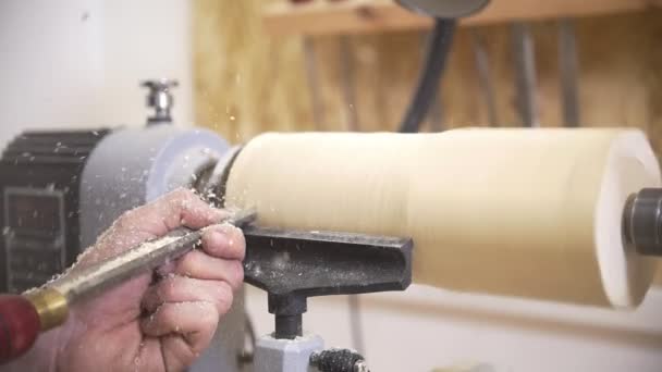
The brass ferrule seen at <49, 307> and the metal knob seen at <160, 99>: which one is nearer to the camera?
the brass ferrule
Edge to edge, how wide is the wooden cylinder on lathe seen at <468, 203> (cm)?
about 9.4 centimeters
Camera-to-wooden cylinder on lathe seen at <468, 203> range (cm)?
about 62.9 centimeters
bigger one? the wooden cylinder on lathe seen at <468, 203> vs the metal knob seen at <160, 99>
the wooden cylinder on lathe
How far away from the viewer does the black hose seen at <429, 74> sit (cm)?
about 98.4 centimeters
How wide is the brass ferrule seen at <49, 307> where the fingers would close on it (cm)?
about 2.2 centimeters
